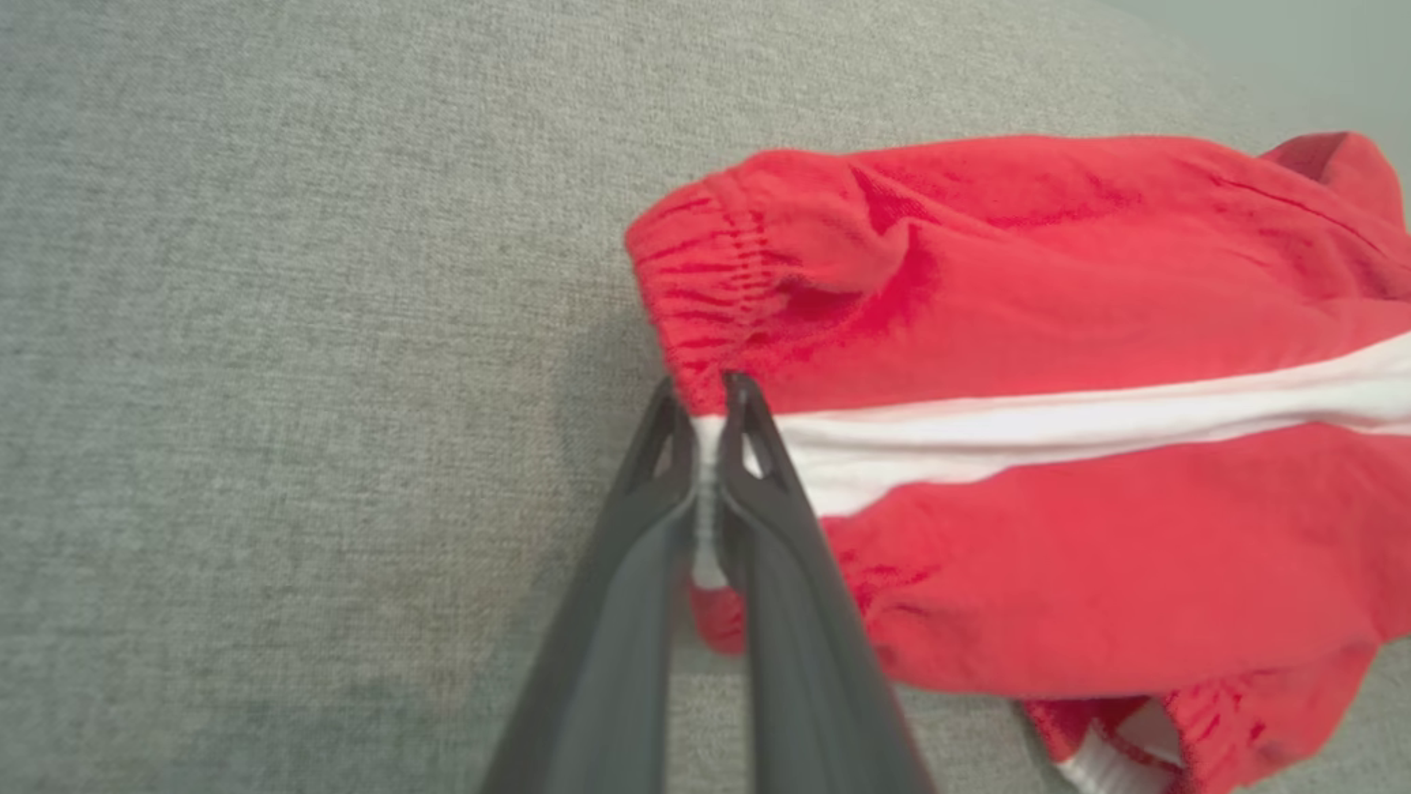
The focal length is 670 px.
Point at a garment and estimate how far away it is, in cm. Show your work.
Location: (1173, 458)
Edge pixels: (983, 140), (1330, 730)
Span in pixels = √((1330 - 983)² + (730 - 140)²) = 684 px
Physical span ≈ 14.6 cm
Distance from the camera = focal length × physical span / span in pixels = 670 × 14.6 / 684 = 14.3 cm
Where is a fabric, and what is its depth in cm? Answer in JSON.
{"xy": [254, 135], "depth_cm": 13.5}
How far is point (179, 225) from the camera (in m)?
0.12
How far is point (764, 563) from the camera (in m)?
0.07
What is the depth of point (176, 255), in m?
0.12
